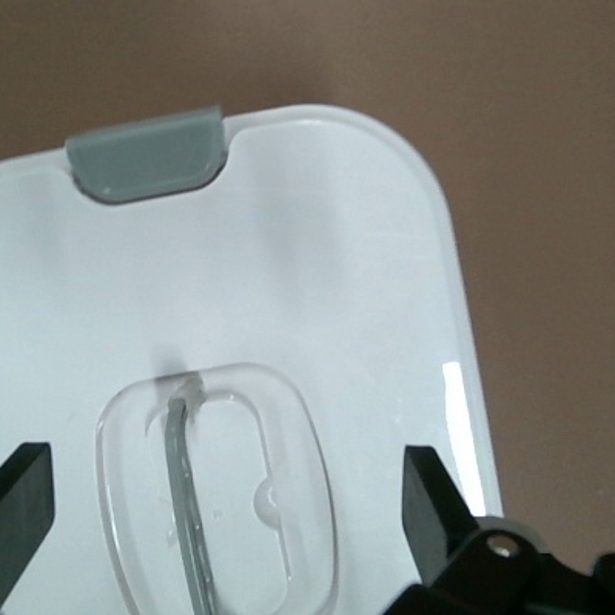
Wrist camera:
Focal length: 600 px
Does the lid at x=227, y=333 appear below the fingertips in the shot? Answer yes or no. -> No.
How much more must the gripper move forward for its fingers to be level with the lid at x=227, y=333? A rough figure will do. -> 3 inches.
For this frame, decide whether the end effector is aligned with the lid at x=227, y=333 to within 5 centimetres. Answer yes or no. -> Yes.
